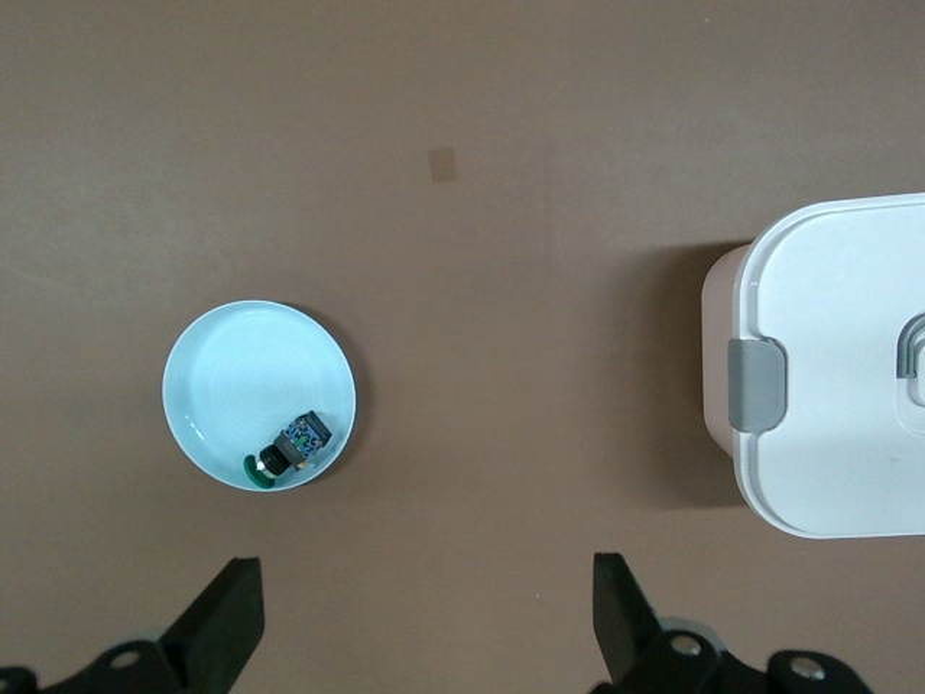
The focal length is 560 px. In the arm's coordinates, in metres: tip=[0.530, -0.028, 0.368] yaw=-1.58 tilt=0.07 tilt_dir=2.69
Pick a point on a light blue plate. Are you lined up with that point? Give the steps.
Light blue plate: at (252, 365)
Going straight down, the gripper lands at: (468, 359)
Offset right in the picture ≈ -0.210 m
Offset up in the picture ≈ -0.003 m
Picture right, in the arm's axes = (cos(yaw), sin(yaw)) = (cos(-1.58), sin(-1.58)) = (-0.009, -1.000)
Picture up, in the arm's axes = (-sin(yaw), cos(yaw)) = (1.000, -0.009)
Move = offset right × picture right + offset up × picture up = -0.210 × (-0.009, -1.000) + (-0.003) × (1.000, -0.009) = (-0.001, 0.210) m
Goal = tip + move = (0.530, -0.028) + (-0.001, 0.210) = (0.529, 0.182) m
Length of the move = √((-0.001)² + 0.210²) = 0.210 m
Lined up (within 0.02 m)? 0.210 ≥ 0.02, so no
